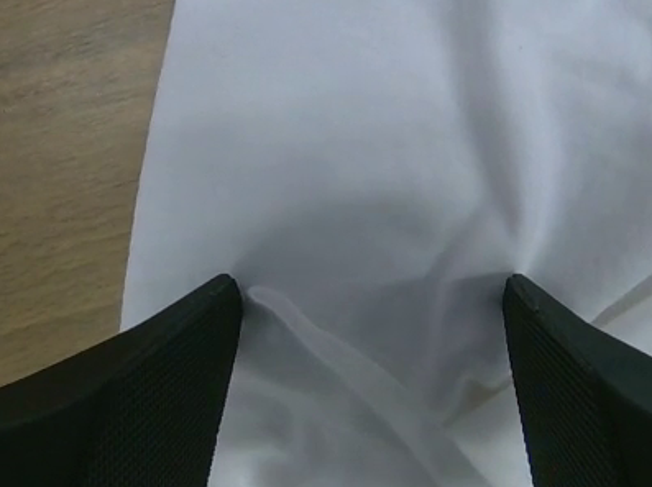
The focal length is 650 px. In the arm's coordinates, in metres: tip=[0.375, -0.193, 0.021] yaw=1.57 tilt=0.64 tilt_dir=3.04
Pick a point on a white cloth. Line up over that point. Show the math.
White cloth: at (590, 51)
Spot straight below the gripper: (367, 286)
Offset right in the picture: about 0.050 m
Offset up in the picture: about 0.054 m
Picture right, in the arm's axes = (cos(yaw), sin(yaw)) = (cos(1.57), sin(1.57)) = (0.001, 1.000)
Picture up, in the arm's axes = (-sin(yaw), cos(yaw)) = (-1.000, 0.001)
Move = offset right * picture right + offset up * picture up = 0.050 * (0.001, 1.000) + 0.054 * (-1.000, 0.001) = (-0.054, 0.050) m
Goal = tip + move = (0.375, -0.193) + (-0.054, 0.050) = (0.321, -0.143) m
Length of the move = sqrt((-0.054)^2 + 0.050^2) = 0.074 m
Already lined up (within 0.02 m)? 0.074 >= 0.02, so no
